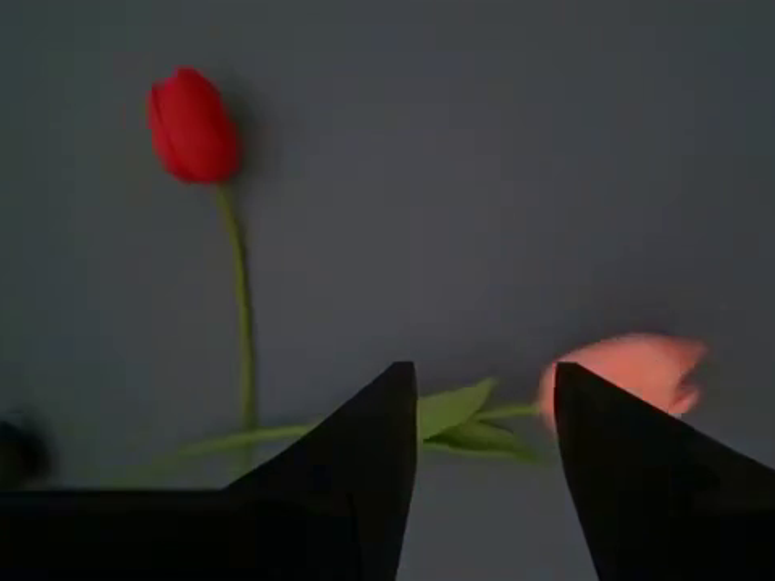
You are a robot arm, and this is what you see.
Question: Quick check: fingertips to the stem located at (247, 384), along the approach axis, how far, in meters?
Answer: Approx. 0.13 m.

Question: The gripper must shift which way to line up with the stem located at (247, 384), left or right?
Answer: Left.

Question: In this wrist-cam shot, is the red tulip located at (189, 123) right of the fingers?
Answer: Nope.

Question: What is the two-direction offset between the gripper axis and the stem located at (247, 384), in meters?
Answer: Left: 0.11 m, down: 0.08 m.

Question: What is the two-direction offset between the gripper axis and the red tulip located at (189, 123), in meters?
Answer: Left: 0.11 m, up: 0.05 m.

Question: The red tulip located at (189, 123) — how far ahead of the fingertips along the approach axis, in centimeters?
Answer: Approx. 13 cm.

